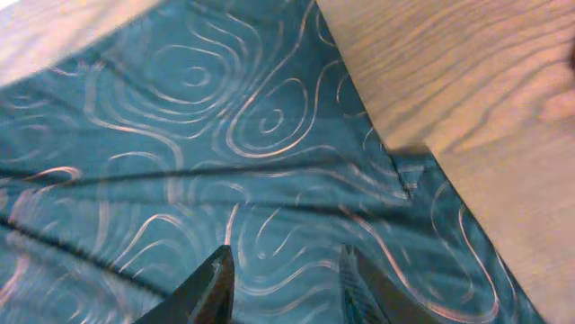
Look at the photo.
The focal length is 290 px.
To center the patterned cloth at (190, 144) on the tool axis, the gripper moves 0.096 m left and 0.036 m down.
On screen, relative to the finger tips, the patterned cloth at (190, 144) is higher.
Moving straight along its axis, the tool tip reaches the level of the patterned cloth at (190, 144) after 0.203 m.
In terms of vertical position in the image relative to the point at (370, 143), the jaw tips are further down.
